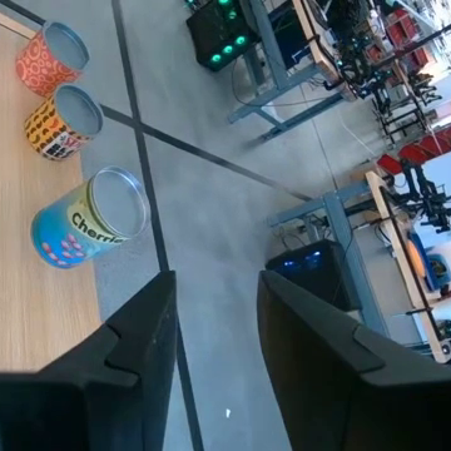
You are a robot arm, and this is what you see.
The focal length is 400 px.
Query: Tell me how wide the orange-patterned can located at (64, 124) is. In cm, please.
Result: ~5.6 centimeters
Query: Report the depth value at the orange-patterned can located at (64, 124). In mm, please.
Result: ~402 millimeters
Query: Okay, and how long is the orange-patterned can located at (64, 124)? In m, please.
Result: ~0.082 meters
